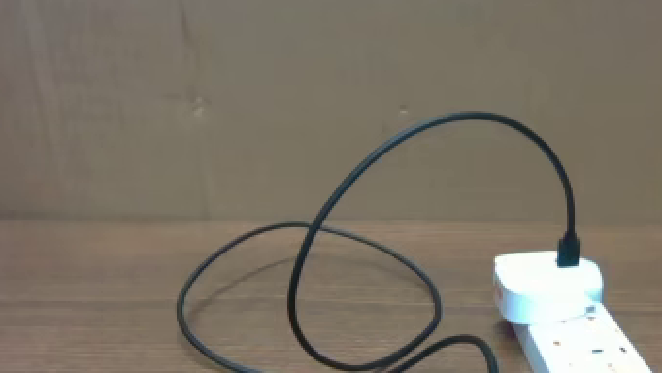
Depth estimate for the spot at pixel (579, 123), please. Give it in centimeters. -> about 57.5 centimeters
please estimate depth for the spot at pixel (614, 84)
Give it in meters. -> about 0.560 meters
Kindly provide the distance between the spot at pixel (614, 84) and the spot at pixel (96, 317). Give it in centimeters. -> about 48.0 centimeters
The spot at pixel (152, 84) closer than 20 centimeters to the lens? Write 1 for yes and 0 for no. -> 0
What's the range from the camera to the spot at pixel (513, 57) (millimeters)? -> about 563 millimeters
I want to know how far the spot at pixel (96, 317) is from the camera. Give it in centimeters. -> about 48.2 centimeters
